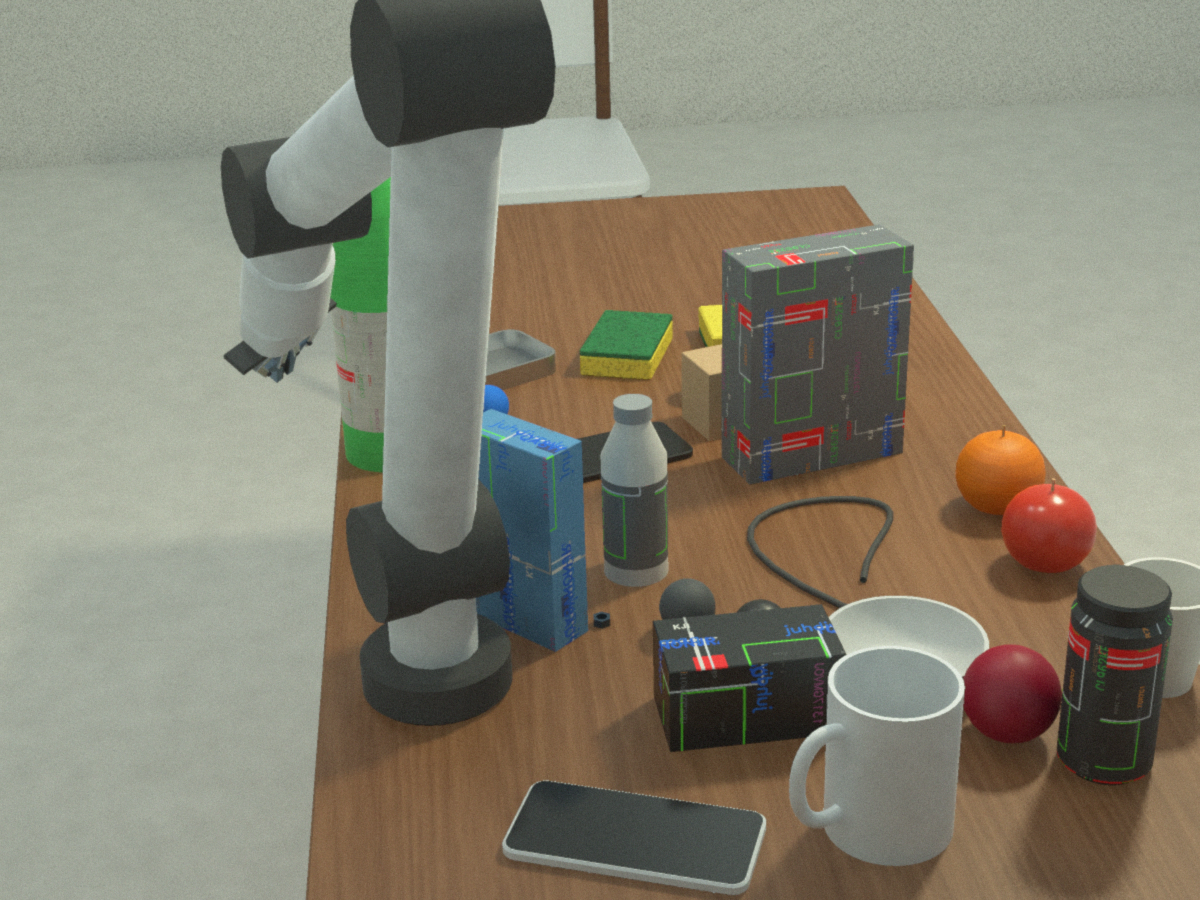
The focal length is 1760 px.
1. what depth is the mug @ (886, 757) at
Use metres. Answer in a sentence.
The range from the camera to the mug @ (886, 757) is 1.06 m.
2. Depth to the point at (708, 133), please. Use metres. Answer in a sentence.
The distance between the camera and the point at (708, 133) comes out to 4.82 m.
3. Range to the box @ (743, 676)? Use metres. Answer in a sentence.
The z-distance from the camera to the box @ (743, 676) is 1.18 m.
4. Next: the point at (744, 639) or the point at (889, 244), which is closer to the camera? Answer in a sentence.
Of the point at (744, 639) and the point at (889, 244), the shallower in depth is the point at (744, 639).
